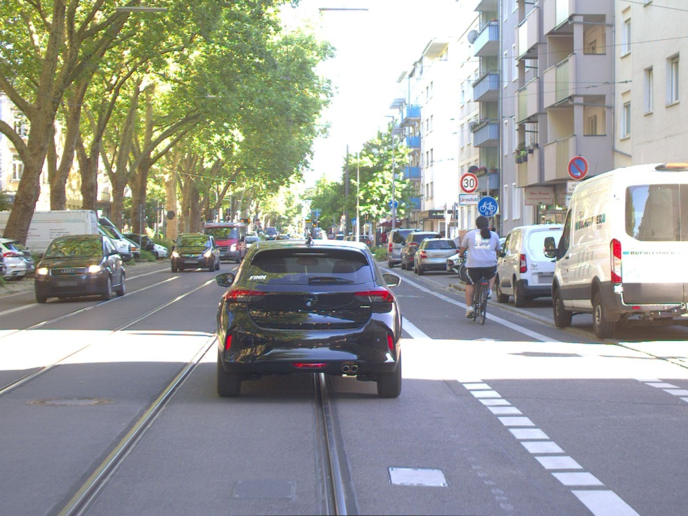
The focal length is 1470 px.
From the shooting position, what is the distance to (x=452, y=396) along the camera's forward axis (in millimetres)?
14051

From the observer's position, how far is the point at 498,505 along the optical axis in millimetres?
8457

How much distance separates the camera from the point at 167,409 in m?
12.8

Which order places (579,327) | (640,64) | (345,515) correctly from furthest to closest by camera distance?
(640,64)
(579,327)
(345,515)

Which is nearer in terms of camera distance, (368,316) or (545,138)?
(368,316)

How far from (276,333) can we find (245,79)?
58614 mm

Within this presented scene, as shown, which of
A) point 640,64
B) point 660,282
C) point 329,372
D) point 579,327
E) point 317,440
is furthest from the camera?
point 640,64

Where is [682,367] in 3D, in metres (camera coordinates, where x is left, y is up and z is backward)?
(-4.04, -1.29, -17.54)

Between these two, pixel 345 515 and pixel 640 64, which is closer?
pixel 345 515

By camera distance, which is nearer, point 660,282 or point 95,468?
point 95,468

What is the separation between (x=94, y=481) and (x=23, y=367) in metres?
7.69

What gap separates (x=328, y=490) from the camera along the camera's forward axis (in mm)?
8872

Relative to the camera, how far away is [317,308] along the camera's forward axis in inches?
502

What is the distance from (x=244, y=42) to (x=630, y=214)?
174ft

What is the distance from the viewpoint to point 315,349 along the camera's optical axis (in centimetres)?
1259

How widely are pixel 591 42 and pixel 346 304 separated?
39874 millimetres

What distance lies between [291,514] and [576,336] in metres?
15.4

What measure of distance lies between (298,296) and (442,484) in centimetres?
387

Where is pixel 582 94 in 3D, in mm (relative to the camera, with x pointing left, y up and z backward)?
(-8337, 5653, -51340)

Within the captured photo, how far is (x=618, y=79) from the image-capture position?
51.0 metres

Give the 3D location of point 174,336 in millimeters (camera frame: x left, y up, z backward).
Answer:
(2450, -1124, -21335)

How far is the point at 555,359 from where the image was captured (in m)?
18.3

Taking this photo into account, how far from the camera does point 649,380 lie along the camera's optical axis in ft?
51.4
